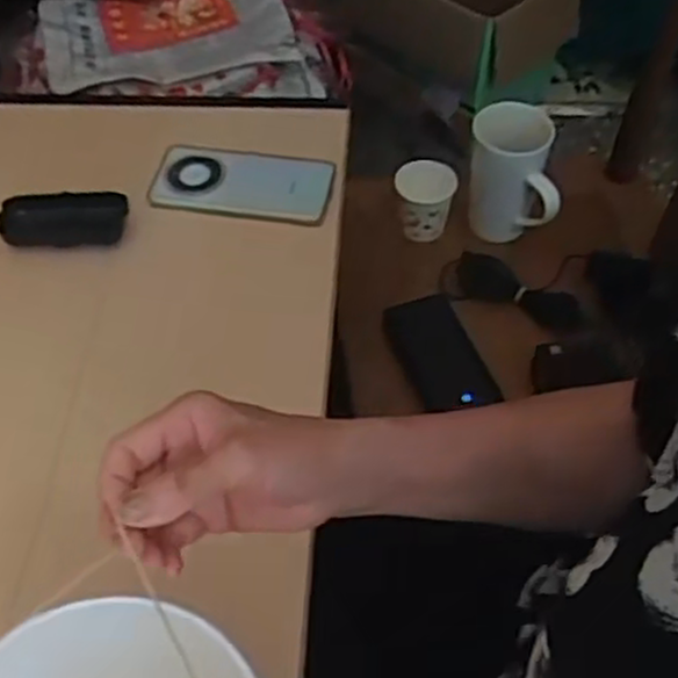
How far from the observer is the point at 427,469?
19.54 inches

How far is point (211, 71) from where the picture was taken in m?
1.259

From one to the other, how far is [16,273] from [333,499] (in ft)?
1.817

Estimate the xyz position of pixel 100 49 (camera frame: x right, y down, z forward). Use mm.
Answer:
(-344, -418, 1303)

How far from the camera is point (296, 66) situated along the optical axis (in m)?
1.317

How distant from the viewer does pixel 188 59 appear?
4.255 ft

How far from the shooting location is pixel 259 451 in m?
0.451

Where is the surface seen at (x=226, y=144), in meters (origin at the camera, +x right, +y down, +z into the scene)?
(-0.111, -0.193, 0.892)

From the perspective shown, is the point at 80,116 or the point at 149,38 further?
the point at 149,38

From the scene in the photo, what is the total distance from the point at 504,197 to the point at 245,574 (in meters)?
0.599

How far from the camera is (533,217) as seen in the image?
3.615 ft

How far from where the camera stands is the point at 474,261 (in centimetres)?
105.1

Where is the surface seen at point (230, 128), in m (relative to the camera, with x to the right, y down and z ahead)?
(-0.109, -0.211, 0.902)

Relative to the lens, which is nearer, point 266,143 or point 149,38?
point 266,143

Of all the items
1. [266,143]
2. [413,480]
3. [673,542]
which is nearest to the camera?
[673,542]

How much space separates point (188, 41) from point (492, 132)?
0.550m

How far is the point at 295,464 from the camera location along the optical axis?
45.9 centimetres

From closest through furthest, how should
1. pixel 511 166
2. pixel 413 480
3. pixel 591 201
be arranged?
1. pixel 413 480
2. pixel 511 166
3. pixel 591 201

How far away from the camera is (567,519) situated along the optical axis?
526 millimetres

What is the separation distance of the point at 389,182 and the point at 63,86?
1.575ft

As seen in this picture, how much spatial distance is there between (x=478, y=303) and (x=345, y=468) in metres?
0.601

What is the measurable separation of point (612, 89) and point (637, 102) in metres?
1.283

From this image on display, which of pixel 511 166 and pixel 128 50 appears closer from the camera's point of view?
pixel 511 166
